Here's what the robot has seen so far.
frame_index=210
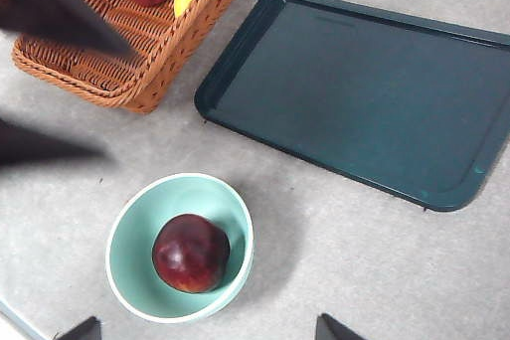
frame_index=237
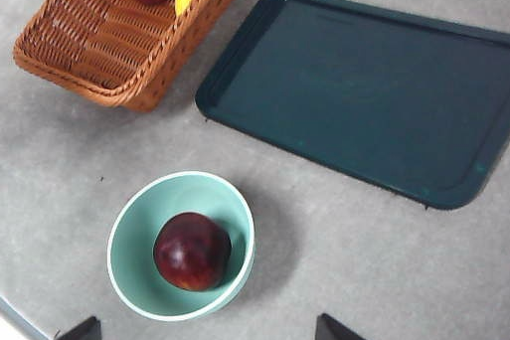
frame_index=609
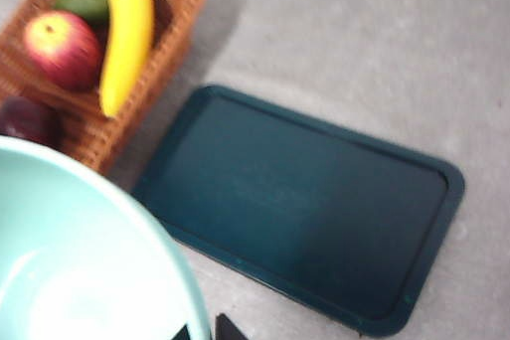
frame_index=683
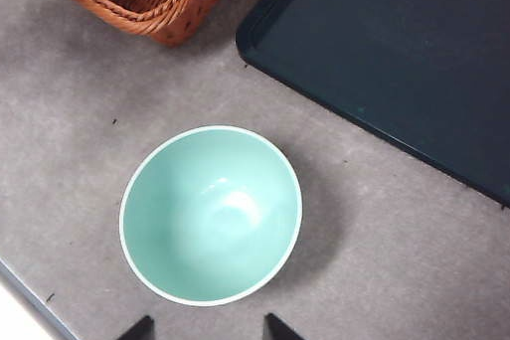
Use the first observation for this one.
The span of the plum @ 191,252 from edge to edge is 59 mm.
